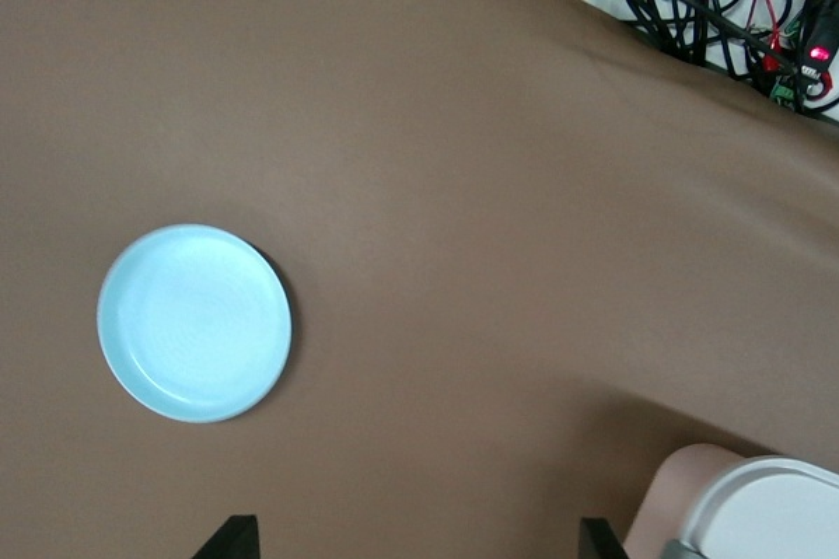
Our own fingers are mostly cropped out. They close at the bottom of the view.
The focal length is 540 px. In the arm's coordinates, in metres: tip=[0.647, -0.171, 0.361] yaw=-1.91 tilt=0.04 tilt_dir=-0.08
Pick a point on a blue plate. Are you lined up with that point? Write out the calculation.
Blue plate: at (193, 325)
Going straight down, the gripper lands at: (446, 388)
Gap right in the image ≈ -0.244 m
Gap up in the image ≈ 0.066 m
Image right, in the arm's axes = (cos(yaw), sin(yaw)) = (cos(-1.91), sin(-1.91)) = (-0.333, -0.943)
Image up, in the arm's axes = (-sin(yaw), cos(yaw)) = (0.943, -0.333)
Move = gap right * image right + gap up * image up = -0.244 * (-0.333, -0.943) + 0.066 * (0.943, -0.333) = (0.143, 0.208) m
Target = tip + move = (0.647, -0.171) + (0.143, 0.208) = (0.790, 0.037) m
Length of the move = sqrt(0.143^2 + 0.208^2) = 0.252 m
Lined up (within 0.02 m)? 0.252 >= 0.02, so no
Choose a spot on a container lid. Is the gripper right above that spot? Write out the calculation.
Container lid: at (799, 538)
Going straight down, the gripper lands at: (446, 388)
Gap right in the image ≈ 0.247 m
Gap up in the image ≈ -0.089 m
Image right, in the arm's axes = (cos(yaw), sin(yaw)) = (cos(-1.91), sin(-1.91)) = (-0.333, -0.943)
Image up, in the arm's axes = (-sin(yaw), cos(yaw)) = (0.943, -0.333)
Move = gap right * image right + gap up * image up = 0.247 * (-0.333, -0.943) + (-0.089) * (0.943, -0.333) = (-0.166, -0.203) m
Target = tip + move = (0.647, -0.171) + (-0.166, -0.203) = (0.481, -0.374) m
Length of the move = sqrt((-0.166)^2 + (-0.203)^2) = 0.262 m
Lined up (within 0.02 m)? 0.262 >= 0.02, so no
